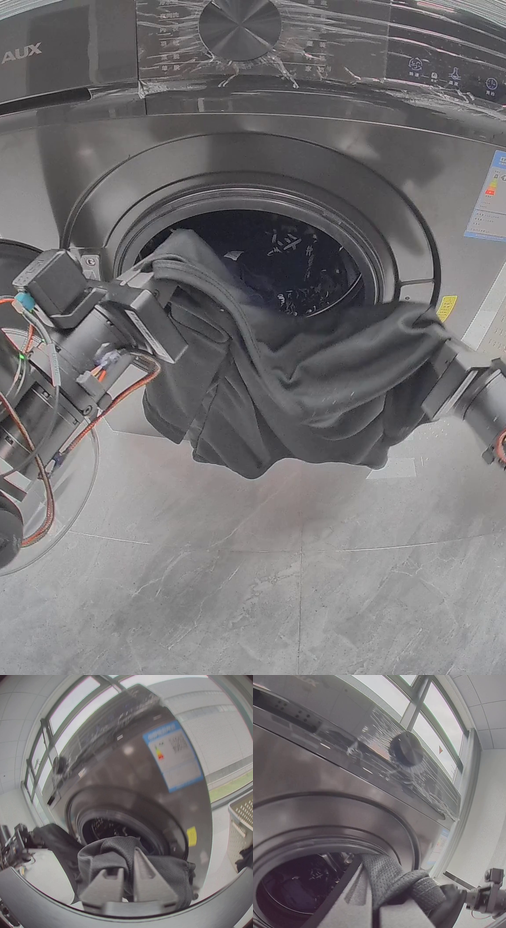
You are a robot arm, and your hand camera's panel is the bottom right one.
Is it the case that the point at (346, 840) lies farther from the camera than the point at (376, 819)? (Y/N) N
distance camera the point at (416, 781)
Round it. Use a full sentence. The point at (416, 781) appears at a camera distance of 21 cm.
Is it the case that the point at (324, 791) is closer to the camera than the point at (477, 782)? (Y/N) Y
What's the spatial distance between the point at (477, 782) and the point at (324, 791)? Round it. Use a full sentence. The real-world distance between the point at (477, 782) and the point at (324, 791) is approximately 284 cm.
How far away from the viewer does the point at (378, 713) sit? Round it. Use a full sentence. The point at (378, 713) is at a depth of 16 cm.
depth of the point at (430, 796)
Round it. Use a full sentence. The z-distance from the camera to the point at (430, 796) is 24 cm.
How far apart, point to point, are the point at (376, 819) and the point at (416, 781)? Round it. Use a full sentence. In the real scene, the point at (376, 819) and the point at (416, 781) are separated by 10 cm, point to point.
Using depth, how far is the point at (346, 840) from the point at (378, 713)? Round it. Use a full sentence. The 3D distance between the point at (346, 840) and the point at (378, 713) comes to 20 cm.
